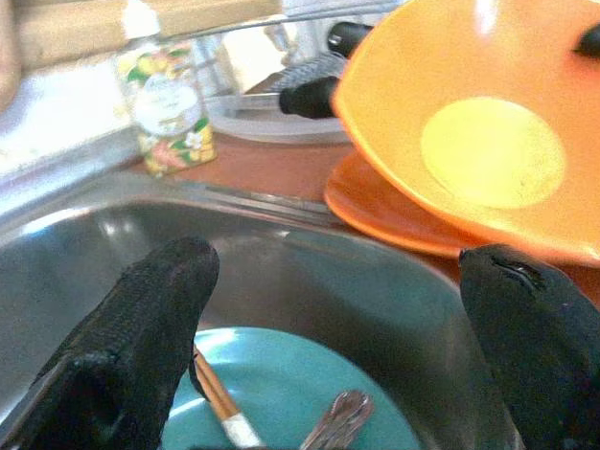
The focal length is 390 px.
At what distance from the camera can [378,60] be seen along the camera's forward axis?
23.3 centimetres

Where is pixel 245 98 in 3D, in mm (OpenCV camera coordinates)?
(-70, -162, 494)

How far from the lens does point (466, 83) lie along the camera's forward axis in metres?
0.262

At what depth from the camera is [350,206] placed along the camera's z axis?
0.781 ft

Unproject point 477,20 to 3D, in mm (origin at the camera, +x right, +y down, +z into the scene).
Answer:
(118, -136, 254)

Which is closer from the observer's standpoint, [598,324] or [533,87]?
[598,324]

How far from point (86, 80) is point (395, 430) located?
1.508 feet

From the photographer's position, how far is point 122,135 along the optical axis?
0.457 meters

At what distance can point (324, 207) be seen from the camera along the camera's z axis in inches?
11.51

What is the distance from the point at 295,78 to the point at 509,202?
36.3 centimetres

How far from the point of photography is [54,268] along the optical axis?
33.6cm

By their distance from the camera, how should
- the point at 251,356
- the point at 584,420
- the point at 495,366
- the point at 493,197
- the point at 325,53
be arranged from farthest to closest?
the point at 325,53
the point at 251,356
the point at 493,197
the point at 495,366
the point at 584,420

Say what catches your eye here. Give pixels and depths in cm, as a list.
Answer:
- teal plate (297, 388): 27.3 cm

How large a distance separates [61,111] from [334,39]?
40.1 centimetres

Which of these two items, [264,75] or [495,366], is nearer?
[495,366]

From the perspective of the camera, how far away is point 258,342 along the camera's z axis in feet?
0.994

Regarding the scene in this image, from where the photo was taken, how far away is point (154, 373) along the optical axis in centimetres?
6.8

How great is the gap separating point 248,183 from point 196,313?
0.280 metres
